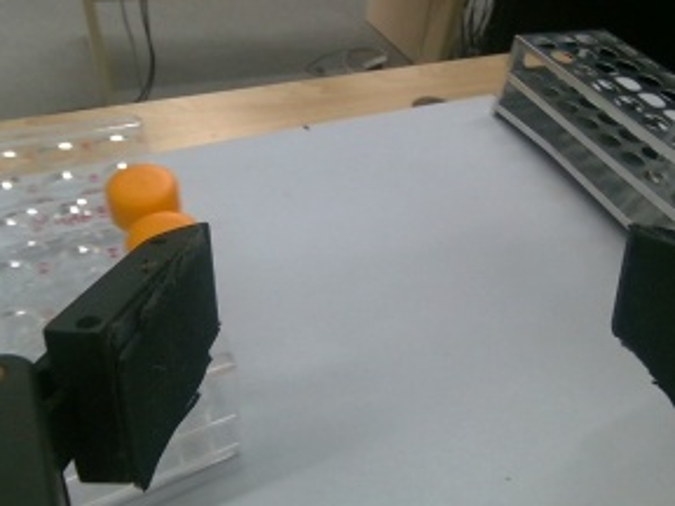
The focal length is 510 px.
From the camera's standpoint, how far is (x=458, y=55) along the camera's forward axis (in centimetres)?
181.3

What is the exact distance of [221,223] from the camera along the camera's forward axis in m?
0.32

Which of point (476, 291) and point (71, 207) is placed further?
point (476, 291)

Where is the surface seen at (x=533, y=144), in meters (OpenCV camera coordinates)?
(0.168, -0.093, 0.426)

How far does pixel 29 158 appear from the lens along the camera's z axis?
0.772 feet

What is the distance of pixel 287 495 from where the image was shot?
21.4cm

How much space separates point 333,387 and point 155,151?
9.66 inches

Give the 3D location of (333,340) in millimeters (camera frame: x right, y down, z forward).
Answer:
(-2, 46, 268)

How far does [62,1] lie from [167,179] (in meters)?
2.34

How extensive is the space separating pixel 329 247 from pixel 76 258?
0.491 feet

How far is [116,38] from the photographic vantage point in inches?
68.52

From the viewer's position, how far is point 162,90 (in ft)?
5.42

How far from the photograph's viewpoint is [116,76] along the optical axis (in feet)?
5.38

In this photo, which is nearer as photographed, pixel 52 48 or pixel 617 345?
pixel 617 345

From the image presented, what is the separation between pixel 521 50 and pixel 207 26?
188.4 cm

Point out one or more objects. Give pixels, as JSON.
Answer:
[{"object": "clear acrylic rack", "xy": [52, 233]}]

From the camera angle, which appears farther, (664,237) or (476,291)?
(476,291)

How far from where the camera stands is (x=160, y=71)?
1736mm
